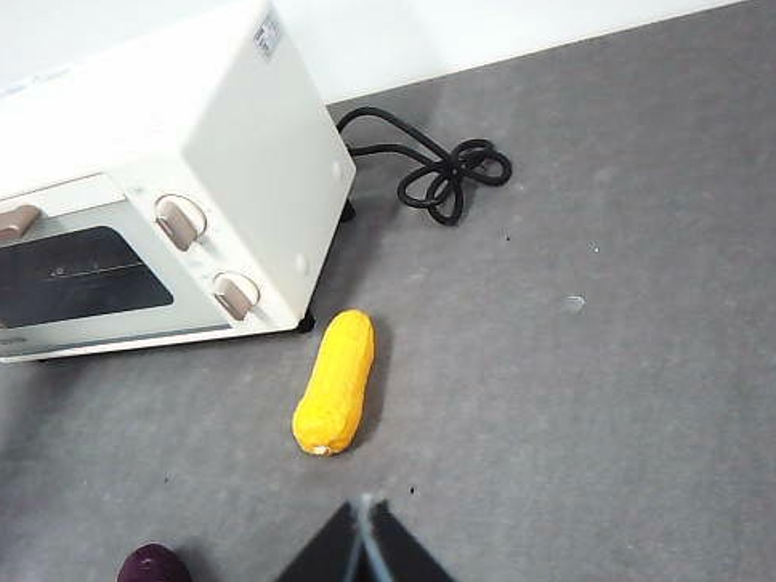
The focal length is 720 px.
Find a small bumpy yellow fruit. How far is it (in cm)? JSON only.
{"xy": [326, 420], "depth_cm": 49.7}
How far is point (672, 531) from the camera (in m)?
0.392
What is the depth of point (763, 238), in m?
0.486
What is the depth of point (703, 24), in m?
0.658
